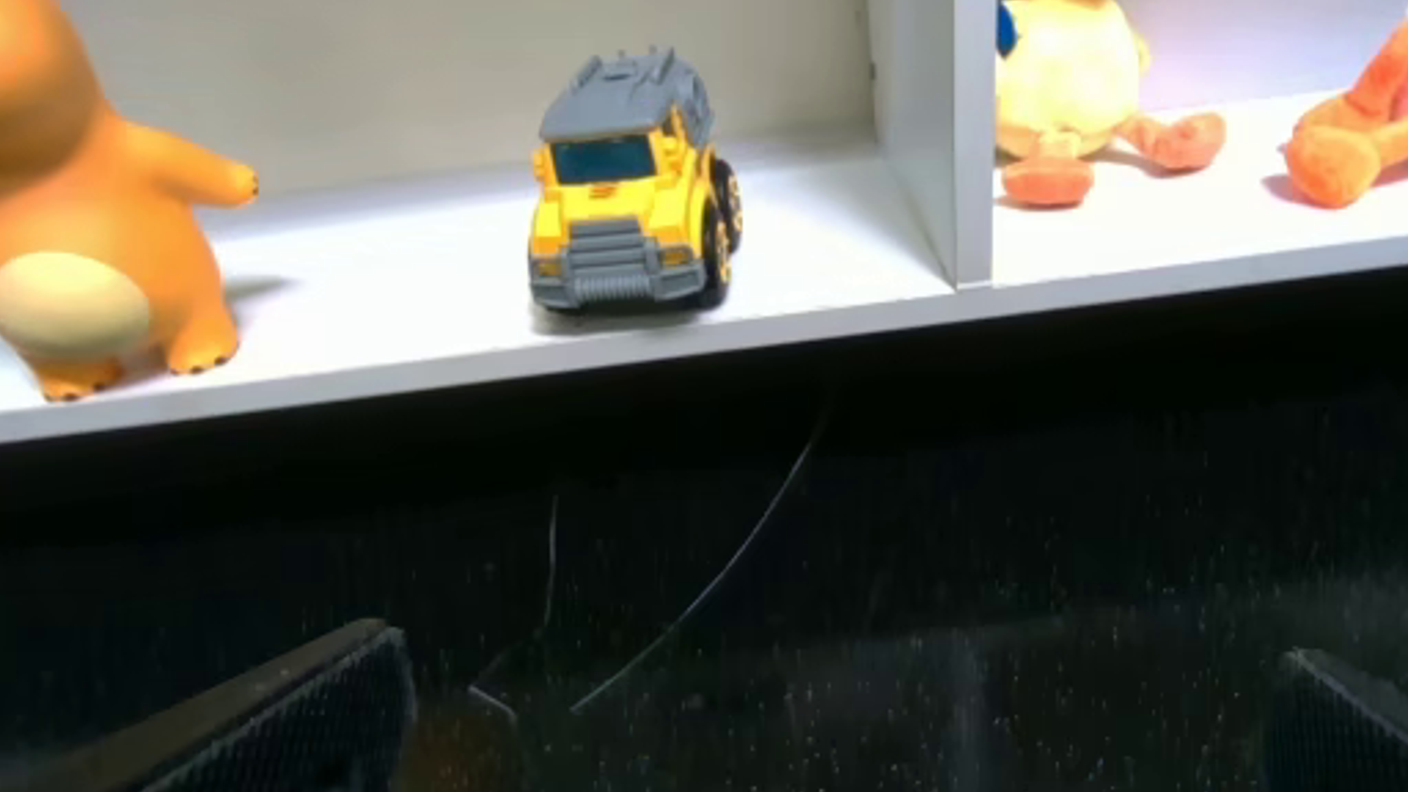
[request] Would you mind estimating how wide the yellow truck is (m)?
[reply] 0.069 m
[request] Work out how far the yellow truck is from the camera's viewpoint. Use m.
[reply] 0.277 m
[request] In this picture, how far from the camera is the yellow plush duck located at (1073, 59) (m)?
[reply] 0.340 m
